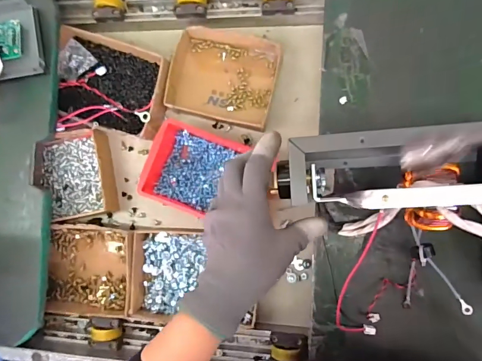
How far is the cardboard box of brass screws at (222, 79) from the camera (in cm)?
62.2
